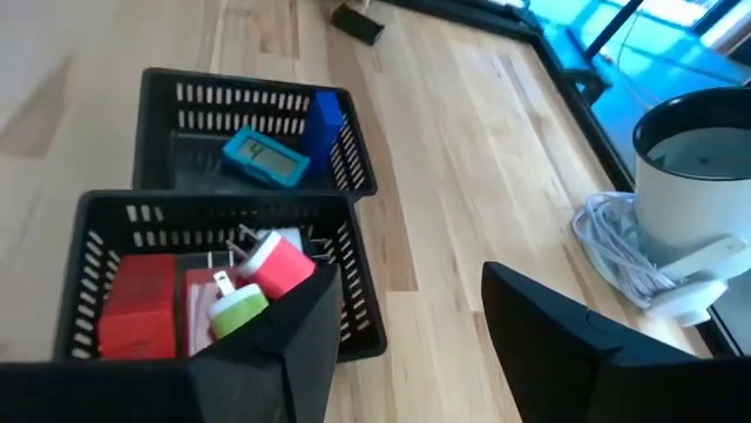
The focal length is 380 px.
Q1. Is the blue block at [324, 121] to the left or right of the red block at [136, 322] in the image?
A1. right

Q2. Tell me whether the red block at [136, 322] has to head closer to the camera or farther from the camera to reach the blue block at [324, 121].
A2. farther

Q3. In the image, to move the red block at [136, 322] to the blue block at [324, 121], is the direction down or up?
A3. up

